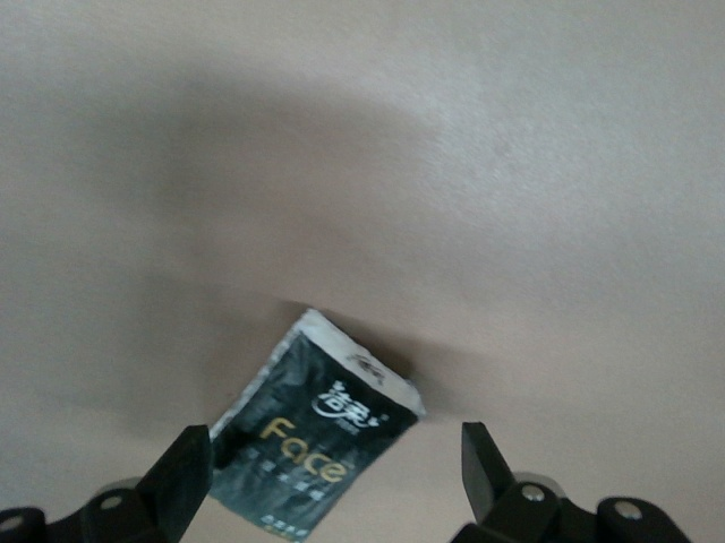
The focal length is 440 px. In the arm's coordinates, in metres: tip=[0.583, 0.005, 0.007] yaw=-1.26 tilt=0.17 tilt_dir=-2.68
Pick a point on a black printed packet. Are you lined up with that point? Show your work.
Black printed packet: pixel (317, 446)
Where the gripper would land: (336, 432)
Error right in the picture ≈ -0.006 m
Error up in the picture ≈ 0.006 m (measured parallel to the ground, though from here the point appears below the landing spot)
Picture right, in the arm's axes = (cos(yaw), sin(yaw)) = (cos(-1.26), sin(-1.26)) = (0.306, -0.952)
Picture up, in the arm's axes = (-sin(yaw), cos(yaw)) = (0.952, 0.306)
Move = error right × picture right + error up × picture up = -0.006 × (0.306, -0.952) + 0.006 × (0.952, 0.306) = (0.004, 0.008) m
Goal = tip + move = (0.583, 0.005) + (0.004, 0.008) = (0.587, 0.013) m
Distance to move = √(0.004² + 0.008²) = 0.009 m
Lined up (within 0.02 m)? 0.009 < 0.02, so yes
